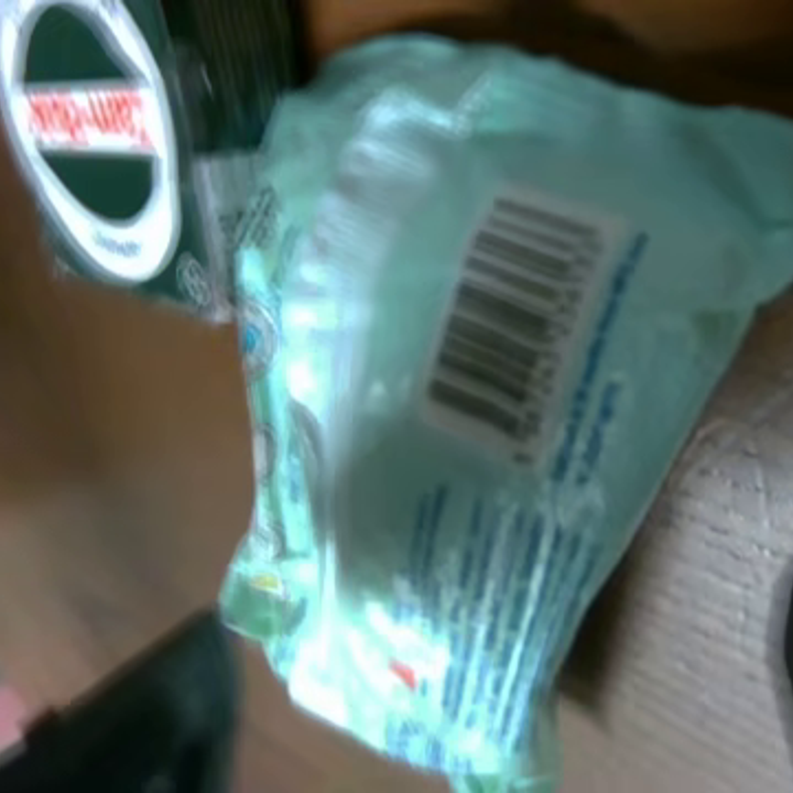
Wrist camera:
EE-frame vertical error the round label at <80, 80>: up: 0.07 m
remaining stroke from fingertips to the round label at <80, 80>: 0.05 m
claw alignment to the teal packet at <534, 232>: right: 0.00 m / up: 0.06 m
the teal packet distance from viewpoint: 0.07 m
